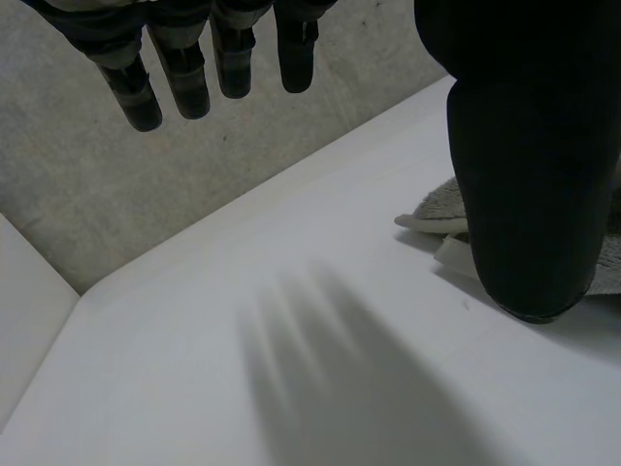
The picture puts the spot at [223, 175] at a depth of 67.2 centimeters.
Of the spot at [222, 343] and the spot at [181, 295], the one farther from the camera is the spot at [181, 295].
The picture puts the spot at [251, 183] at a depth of 68.9 centimeters.
